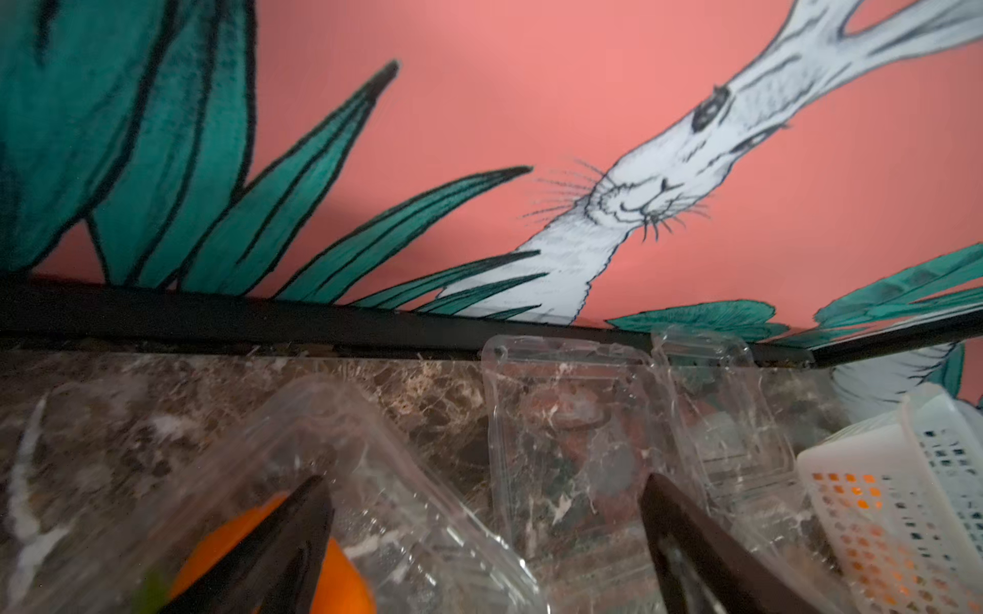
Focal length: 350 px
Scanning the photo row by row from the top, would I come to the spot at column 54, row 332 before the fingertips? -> Yes.
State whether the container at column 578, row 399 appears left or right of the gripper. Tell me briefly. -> Should be right.
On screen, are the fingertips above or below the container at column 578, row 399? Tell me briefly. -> In the photo, the fingertips are below the container at column 578, row 399.
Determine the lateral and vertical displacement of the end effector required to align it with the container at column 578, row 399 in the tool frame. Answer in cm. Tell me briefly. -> Move 7.1 centimeters right and 9.0 centimeters down.
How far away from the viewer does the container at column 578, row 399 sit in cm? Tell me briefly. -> Somewhere near 25.5 centimeters.
